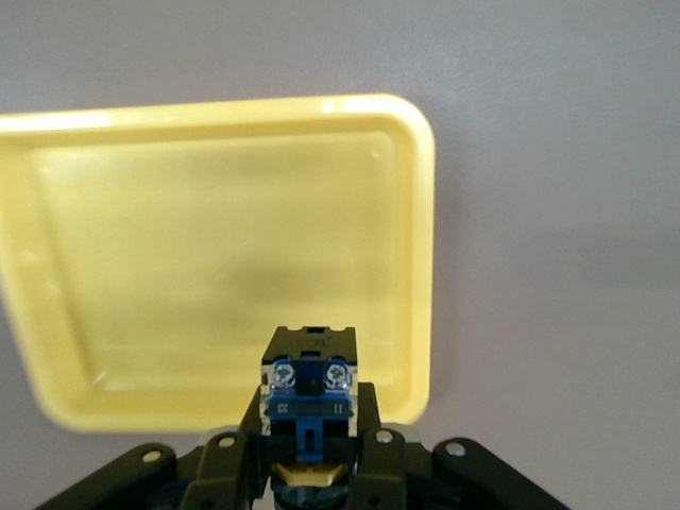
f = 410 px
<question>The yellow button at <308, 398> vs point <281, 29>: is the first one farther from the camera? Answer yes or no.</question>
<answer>No.</answer>
